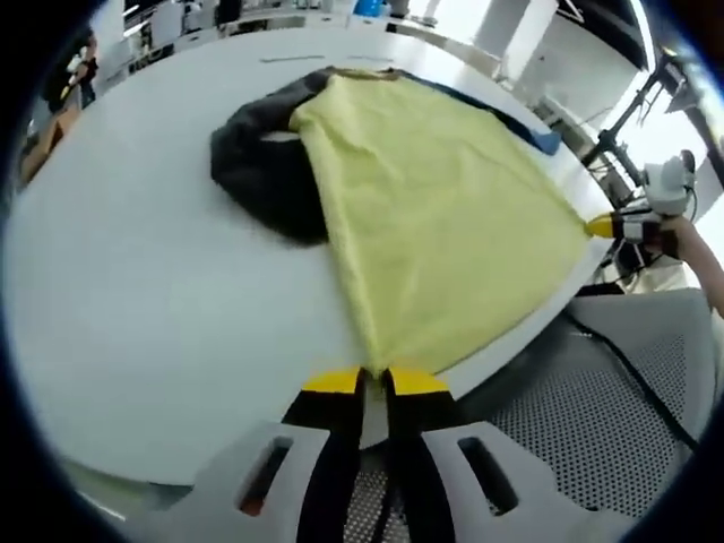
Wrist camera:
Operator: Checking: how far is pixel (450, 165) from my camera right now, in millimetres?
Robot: roughly 218 millimetres
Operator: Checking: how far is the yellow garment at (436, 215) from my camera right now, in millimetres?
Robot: roughly 183 millimetres
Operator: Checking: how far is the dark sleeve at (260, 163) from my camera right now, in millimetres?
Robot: roughly 161 millimetres
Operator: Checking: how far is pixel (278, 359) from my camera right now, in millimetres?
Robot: roughly 121 millimetres
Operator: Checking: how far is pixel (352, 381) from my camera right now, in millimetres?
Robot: roughly 98 millimetres
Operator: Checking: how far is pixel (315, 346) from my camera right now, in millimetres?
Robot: roughly 129 millimetres
